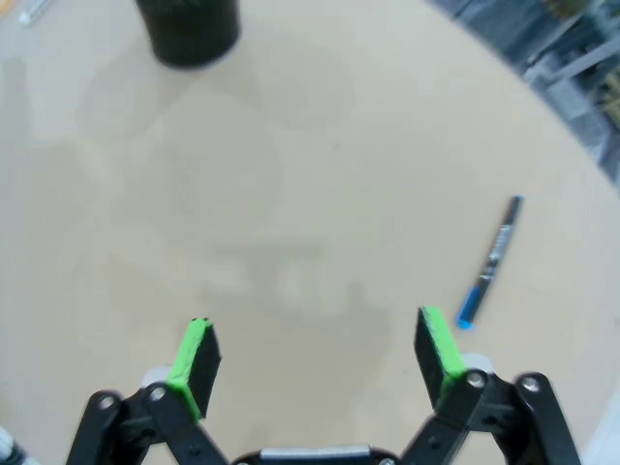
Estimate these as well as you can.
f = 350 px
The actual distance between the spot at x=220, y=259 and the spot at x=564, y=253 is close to 0.335 metres.
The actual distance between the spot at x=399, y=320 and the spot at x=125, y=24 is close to 0.359 metres.
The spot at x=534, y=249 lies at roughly 0.293 metres from the camera.
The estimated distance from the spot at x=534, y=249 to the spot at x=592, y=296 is 0.119 metres.
